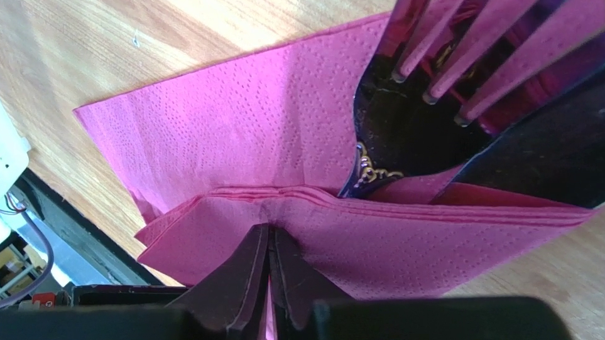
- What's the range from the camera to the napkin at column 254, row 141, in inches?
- Roughly 4.8 inches from the viewpoint.
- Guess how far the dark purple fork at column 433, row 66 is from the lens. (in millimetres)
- I'd say 77 millimetres.
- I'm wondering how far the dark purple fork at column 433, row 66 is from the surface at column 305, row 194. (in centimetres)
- Somewhere around 5.5 centimetres.
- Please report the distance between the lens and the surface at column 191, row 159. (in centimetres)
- I'd say 15.1 centimetres.
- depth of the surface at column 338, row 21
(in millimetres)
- Its depth is about 83 millimetres.
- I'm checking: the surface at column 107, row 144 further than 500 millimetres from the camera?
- no
